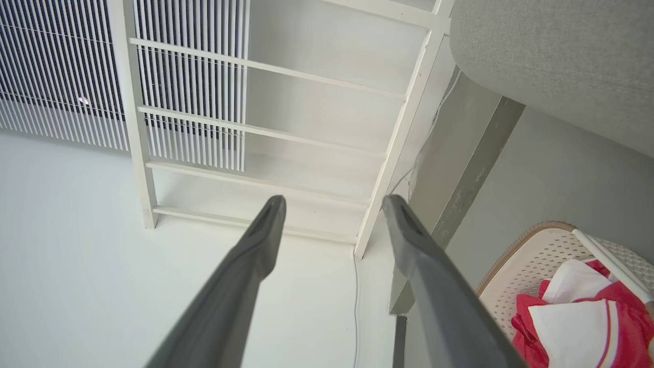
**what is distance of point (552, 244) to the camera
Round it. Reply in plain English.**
Relative to the camera, point (552, 244) sits at a depth of 40 cm.

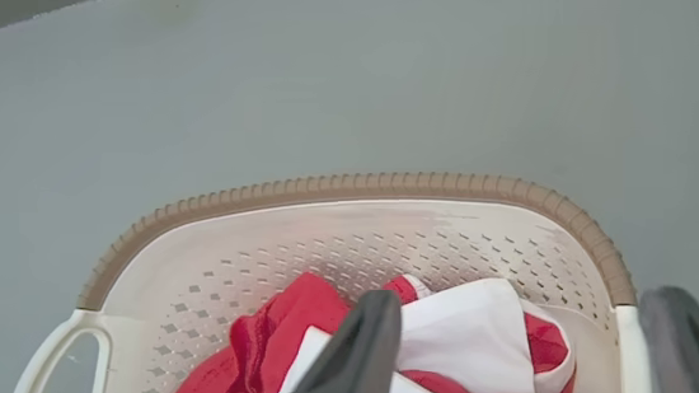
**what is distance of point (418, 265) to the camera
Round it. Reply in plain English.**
Relative to the camera, point (418, 265) sits at a depth of 36 cm.

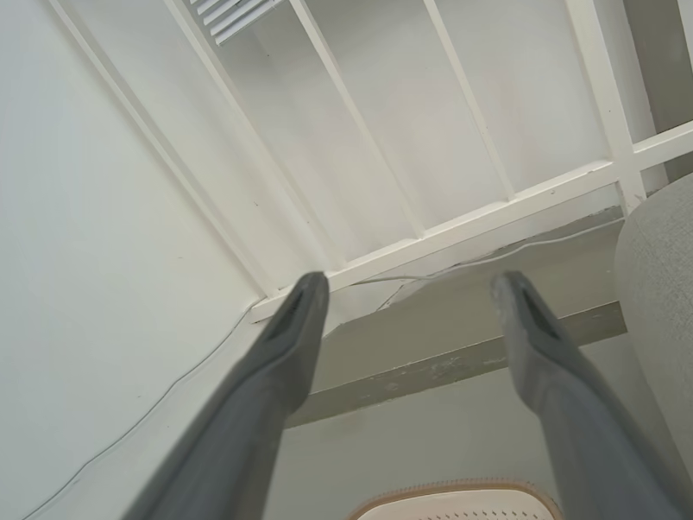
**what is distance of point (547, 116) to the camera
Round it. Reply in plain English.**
Relative to the camera, point (547, 116) sits at a depth of 89 cm.

